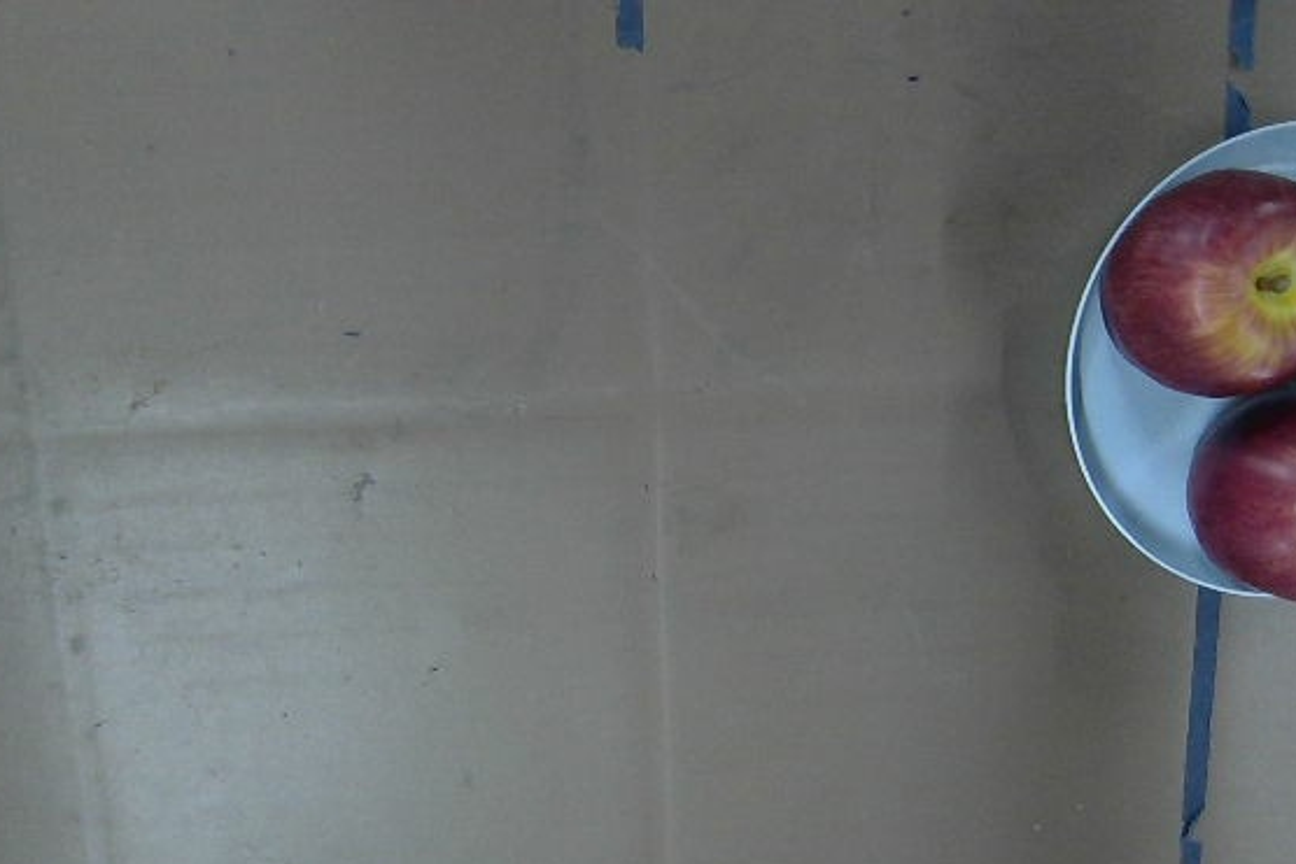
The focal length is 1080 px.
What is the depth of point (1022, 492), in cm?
44.7
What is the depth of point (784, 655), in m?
0.46
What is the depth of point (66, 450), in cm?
43.6
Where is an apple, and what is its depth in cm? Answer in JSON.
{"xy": [1224, 278], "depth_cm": 36.3}
